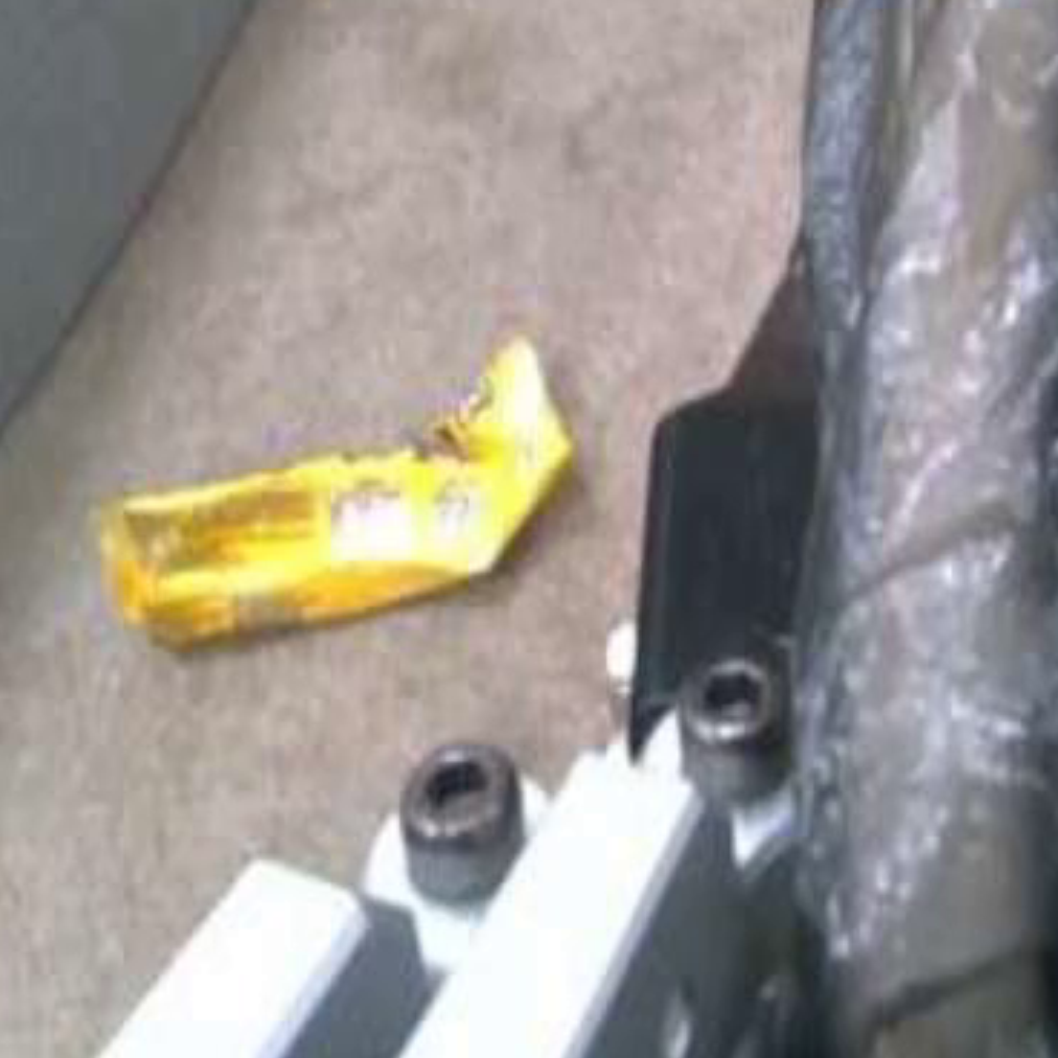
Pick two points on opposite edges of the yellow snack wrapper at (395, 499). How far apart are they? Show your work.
True size ≈ 19.0 cm
Edges: (116, 611), (570, 430)
Size in the image = √((570 − 116)² + (611 − 430)²) = 489 px
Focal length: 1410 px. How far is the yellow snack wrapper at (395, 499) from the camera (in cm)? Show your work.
Depth = focal length × true size / size in the image = 1410 × 19.0 / 489 = 54.8 cm
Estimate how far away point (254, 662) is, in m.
0.584
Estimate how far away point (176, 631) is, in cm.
57.3
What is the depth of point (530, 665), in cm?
57.0
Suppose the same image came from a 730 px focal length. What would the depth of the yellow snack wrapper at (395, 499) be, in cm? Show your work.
Depth = focal length × true size / size in the image = 730 × 19.0 / 489 = 28.4 cm
